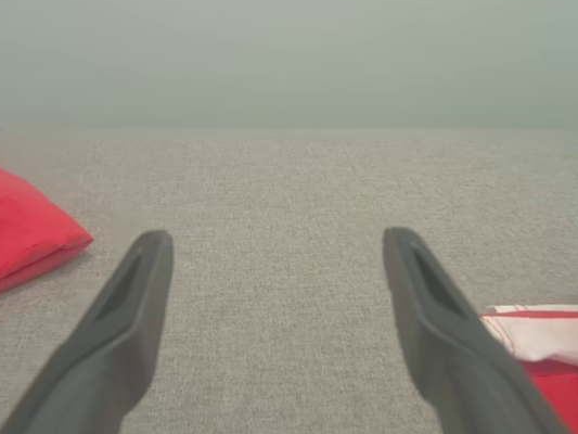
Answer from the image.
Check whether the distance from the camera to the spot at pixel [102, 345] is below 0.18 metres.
yes
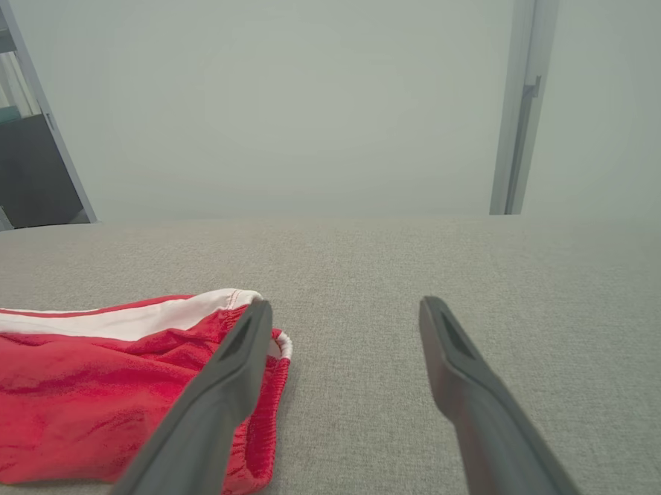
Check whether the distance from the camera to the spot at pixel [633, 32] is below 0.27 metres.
no
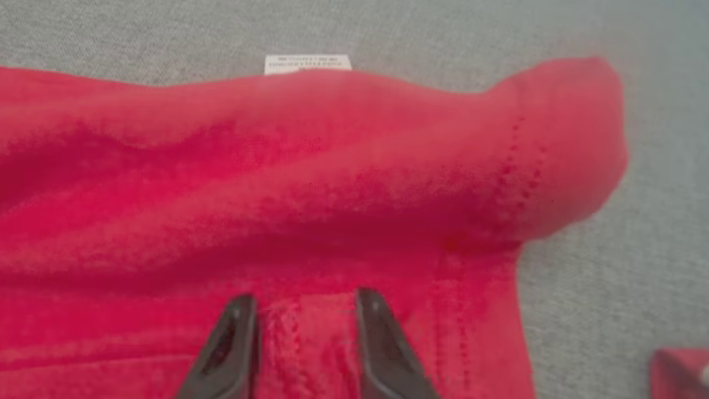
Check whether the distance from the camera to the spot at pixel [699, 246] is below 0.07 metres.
no
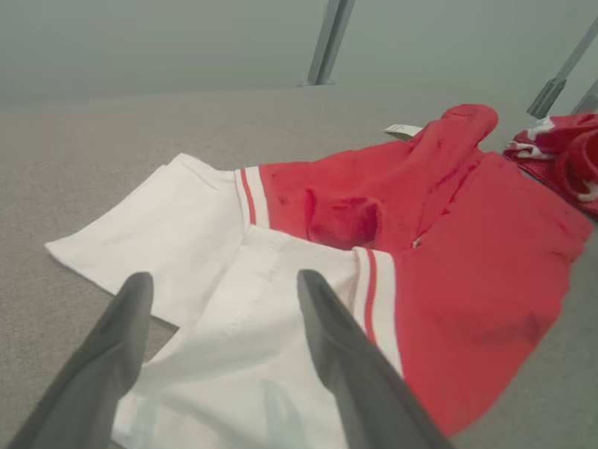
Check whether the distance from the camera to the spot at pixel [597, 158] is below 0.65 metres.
yes
